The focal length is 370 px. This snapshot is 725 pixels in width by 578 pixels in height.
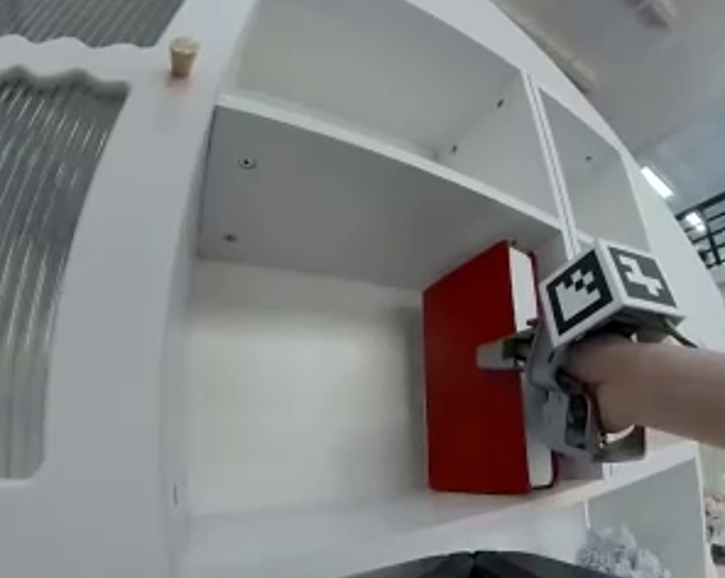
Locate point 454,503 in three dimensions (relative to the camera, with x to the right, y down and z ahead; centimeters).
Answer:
(8.1, 20.4, 30.6)

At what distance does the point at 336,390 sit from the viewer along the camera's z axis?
474 mm

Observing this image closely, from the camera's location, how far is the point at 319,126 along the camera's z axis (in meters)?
0.313

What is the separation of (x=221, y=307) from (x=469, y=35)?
1.679 ft

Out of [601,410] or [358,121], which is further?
[358,121]

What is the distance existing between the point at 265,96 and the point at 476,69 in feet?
1.091

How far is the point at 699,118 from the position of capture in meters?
3.338

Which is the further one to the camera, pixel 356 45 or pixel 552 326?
pixel 356 45

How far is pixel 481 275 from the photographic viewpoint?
0.441 meters

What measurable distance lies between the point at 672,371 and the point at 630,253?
99mm

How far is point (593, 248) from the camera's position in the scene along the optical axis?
24.0 centimetres

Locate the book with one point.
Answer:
[476,375]

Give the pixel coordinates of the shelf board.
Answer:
(339,522)

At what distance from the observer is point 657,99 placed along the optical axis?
3578 mm

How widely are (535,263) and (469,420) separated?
22.2 centimetres

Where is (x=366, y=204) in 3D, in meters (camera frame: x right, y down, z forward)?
(0.002, -0.088, 0.398)

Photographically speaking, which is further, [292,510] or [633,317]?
[292,510]

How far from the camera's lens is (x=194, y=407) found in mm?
405

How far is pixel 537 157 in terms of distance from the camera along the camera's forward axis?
0.487 meters
